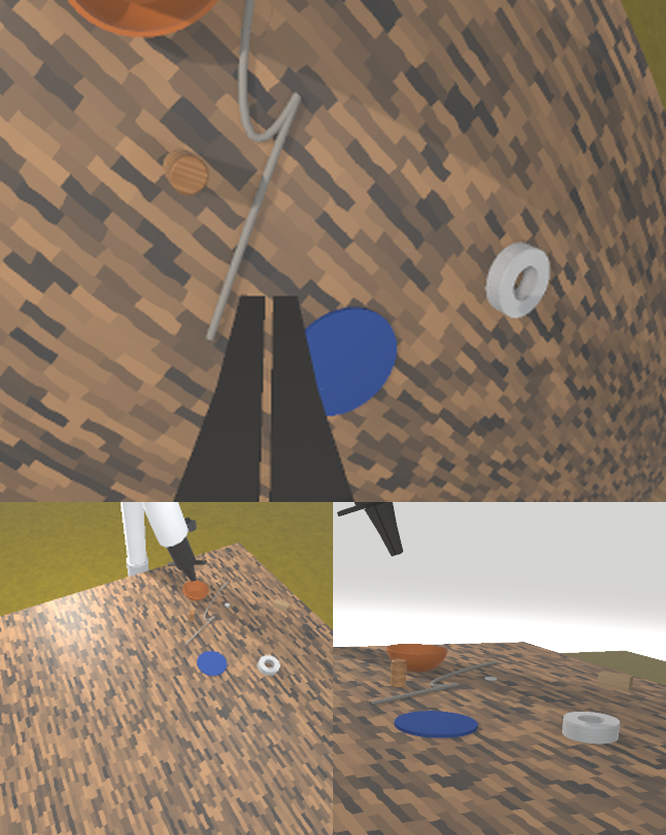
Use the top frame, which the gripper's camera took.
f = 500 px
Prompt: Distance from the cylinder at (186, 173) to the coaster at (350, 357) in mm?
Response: 196

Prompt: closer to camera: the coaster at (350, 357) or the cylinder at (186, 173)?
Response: cylinder

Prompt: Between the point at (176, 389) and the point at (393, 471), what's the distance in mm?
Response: 238

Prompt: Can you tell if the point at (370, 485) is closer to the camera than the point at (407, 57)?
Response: No.

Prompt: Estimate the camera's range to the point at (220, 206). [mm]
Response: 300

